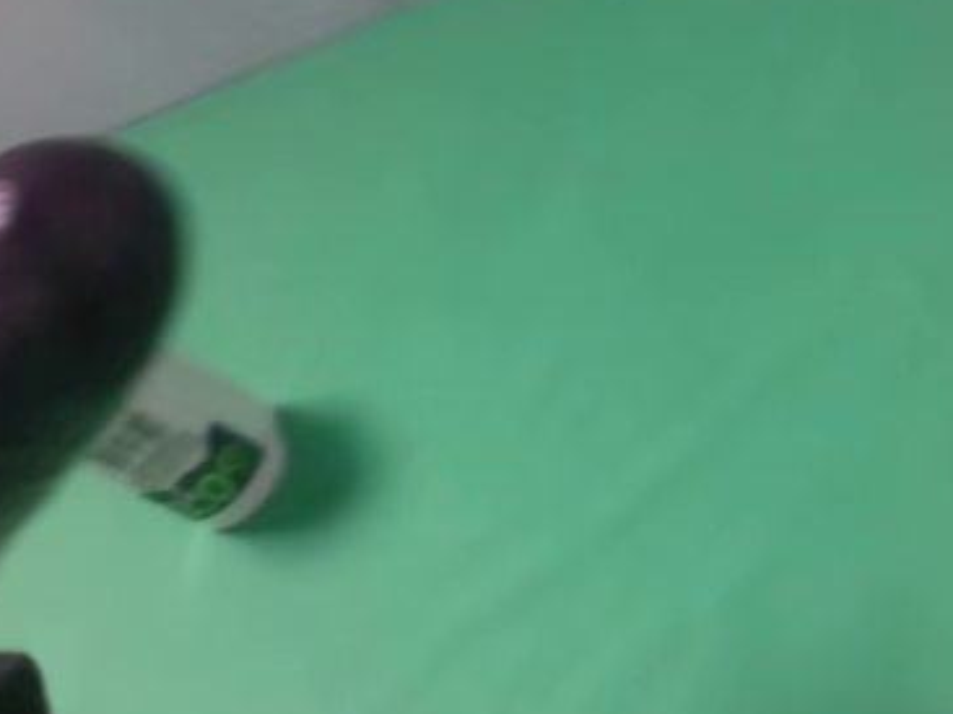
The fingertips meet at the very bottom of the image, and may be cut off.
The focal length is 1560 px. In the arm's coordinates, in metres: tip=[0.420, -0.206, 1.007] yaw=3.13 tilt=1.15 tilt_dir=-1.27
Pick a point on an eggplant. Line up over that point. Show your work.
Eggplant: at (6, 336)
Spot straight below the gripper: below the picture
Offset right in the picture ≈ -0.119 m
Offset up in the picture ≈ 0.093 m
Picture right, in the arm's axes = (cos(yaw), sin(yaw)) = (cos(3.13), sin(3.13)) = (-1.000, 0.012)
Picture up, in the arm's axes = (-sin(yaw), cos(yaw)) = (-0.012, -1.000)
Move = offset right × picture right + offset up × picture up = -0.119 × (-1.000, 0.012) + 0.093 × (-0.012, -1.000) = (0.118, -0.094) m
Goal = tip + move = (0.420, -0.206) + (0.118, -0.094) = (0.538, -0.300) m
Distance to move = √(0.118² + (-0.094)²) = 0.151 m
Lined up to begin with (within 0.02 m)? 0.151 ≥ 0.02, so no
